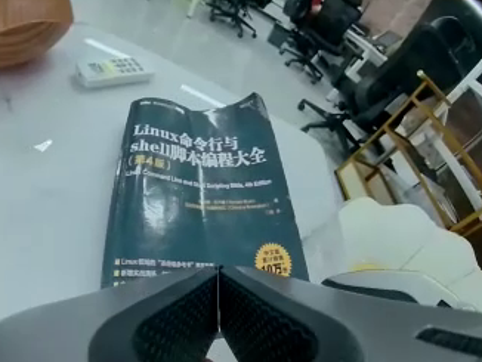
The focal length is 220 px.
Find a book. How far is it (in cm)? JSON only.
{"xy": [198, 194], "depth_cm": 21.3}
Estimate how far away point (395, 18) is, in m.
2.395
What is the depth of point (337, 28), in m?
2.332
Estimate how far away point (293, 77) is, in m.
2.248
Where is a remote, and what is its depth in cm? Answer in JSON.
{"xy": [110, 73], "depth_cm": 30.1}
